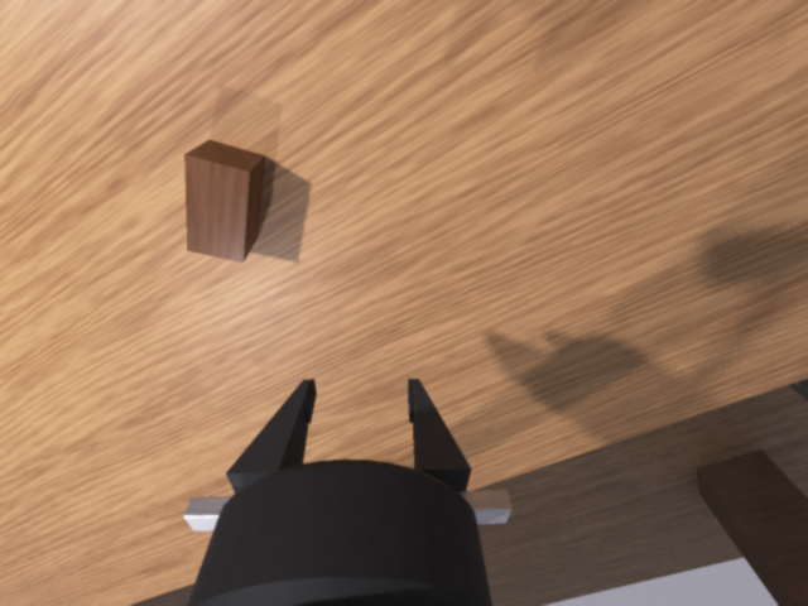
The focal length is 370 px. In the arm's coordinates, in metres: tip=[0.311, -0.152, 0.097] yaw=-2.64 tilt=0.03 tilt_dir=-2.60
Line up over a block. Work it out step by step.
Block: pixel (222, 200)
Spot straight below the gripper: (367, 244)
Error right in the image ≈ -0.074 m
Error up in the image ≈ 0.042 m
Image right, in the arm's axes = (cos(yaw), sin(yaw)) = (cos(-2.64), sin(-2.64)) = (-0.877, -0.481)
Image up, in the arm's axes = (-sin(yaw), cos(yaw)) = (0.481, -0.877)
Move = error right × image right + error up × image up = -0.074 × (-0.877, -0.481) + 0.042 × (0.481, -0.877) = (0.085, -0.001) m
New position = tip + move = (0.311, -0.152) + (0.085, -0.001) = (0.396, -0.153) m
Length of the move = √(0.085² + (-0.001)²) = 0.085 m
Lined up before the move (within 0.02 m)? 0.085 ≥ 0.02, so no
